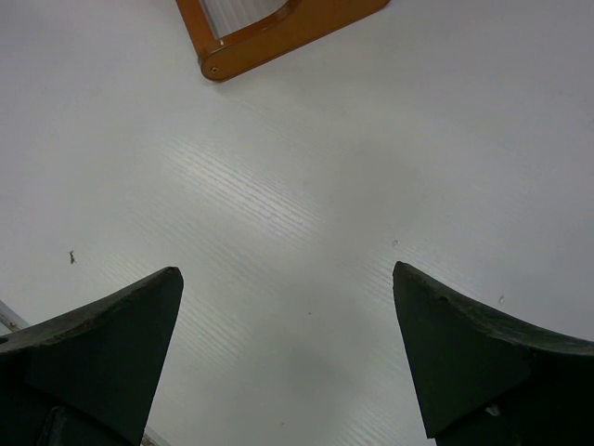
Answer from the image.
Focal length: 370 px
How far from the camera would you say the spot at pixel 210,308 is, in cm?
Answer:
From the viewpoint of this photo, the spot at pixel 210,308 is 31.0 centimetres away.
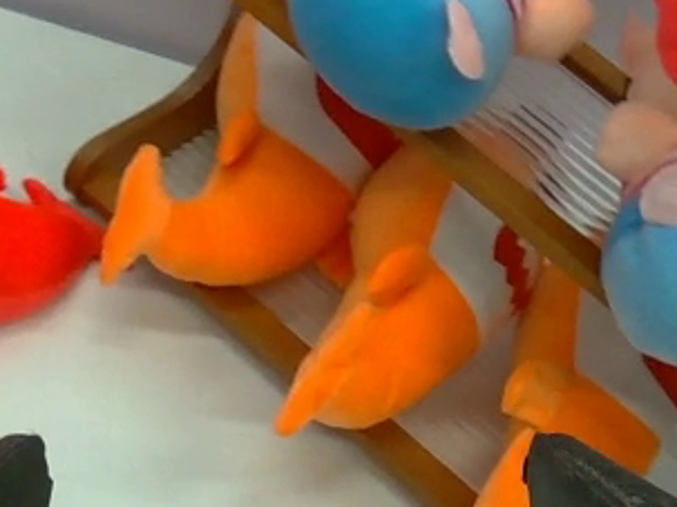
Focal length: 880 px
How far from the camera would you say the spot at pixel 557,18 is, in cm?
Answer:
From the viewpoint of this photo, the spot at pixel 557,18 is 36.5 centimetres away.
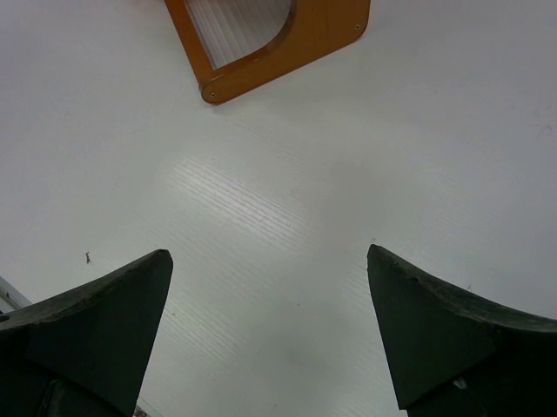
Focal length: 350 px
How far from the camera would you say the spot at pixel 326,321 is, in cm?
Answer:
From the viewpoint of this photo, the spot at pixel 326,321 is 30.7 centimetres away.
